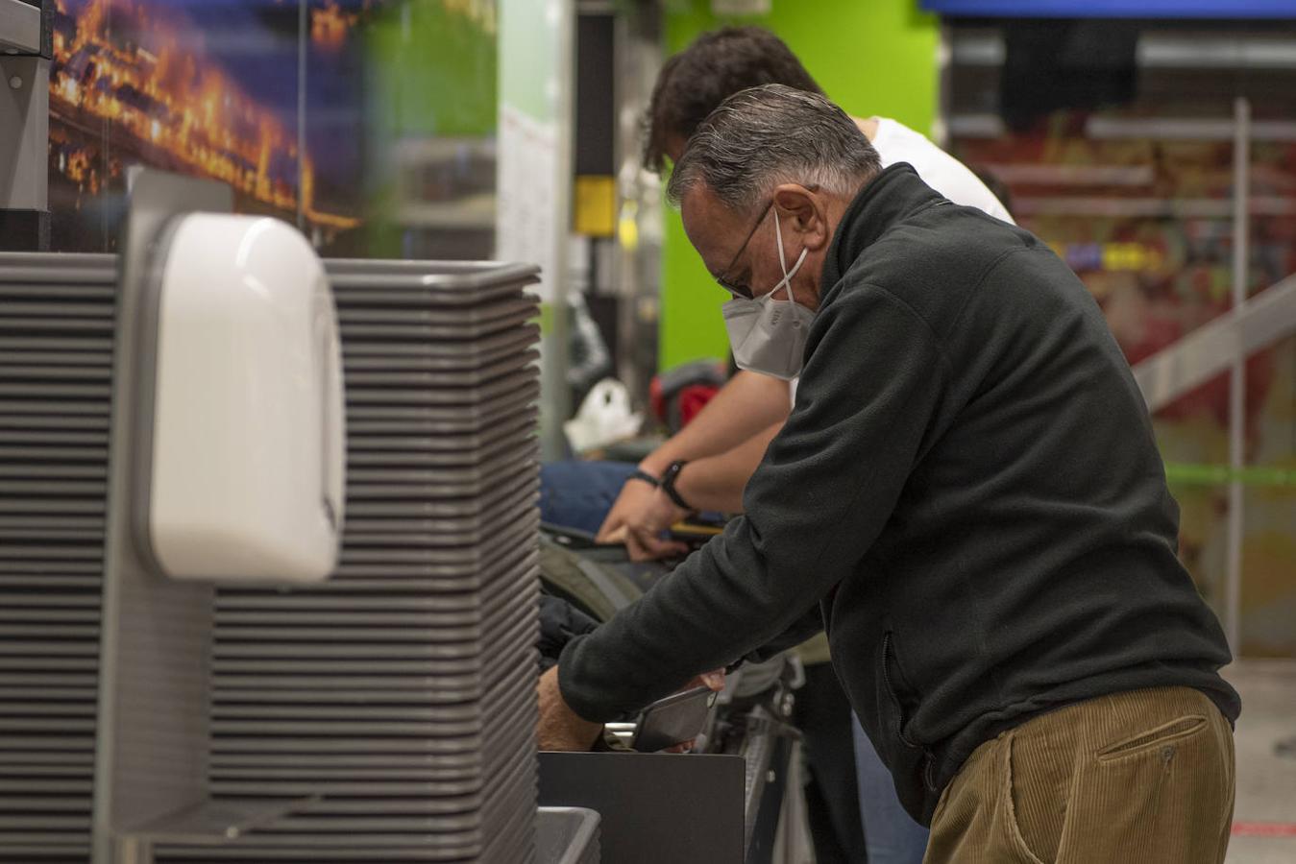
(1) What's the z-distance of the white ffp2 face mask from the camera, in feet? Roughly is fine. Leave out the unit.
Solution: 7
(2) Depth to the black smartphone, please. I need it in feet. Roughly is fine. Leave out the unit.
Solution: 7
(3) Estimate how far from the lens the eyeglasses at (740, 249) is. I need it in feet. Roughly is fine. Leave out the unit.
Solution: 7
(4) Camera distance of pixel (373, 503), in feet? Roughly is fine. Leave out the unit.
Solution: 5
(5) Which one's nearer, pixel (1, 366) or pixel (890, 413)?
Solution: pixel (1, 366)
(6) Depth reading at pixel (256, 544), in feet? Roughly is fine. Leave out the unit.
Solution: 5
